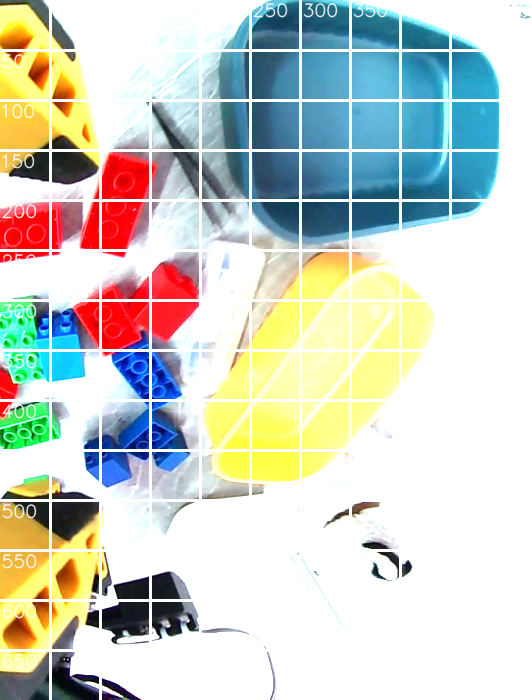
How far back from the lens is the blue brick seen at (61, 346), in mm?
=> Approximately 228 mm
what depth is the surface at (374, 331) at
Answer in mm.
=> Approximately 390 mm
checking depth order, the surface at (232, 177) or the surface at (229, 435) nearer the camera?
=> The surface at (232, 177)
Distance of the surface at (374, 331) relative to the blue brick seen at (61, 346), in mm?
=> Approximately 309 mm
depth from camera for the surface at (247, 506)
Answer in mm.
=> Approximately 461 mm
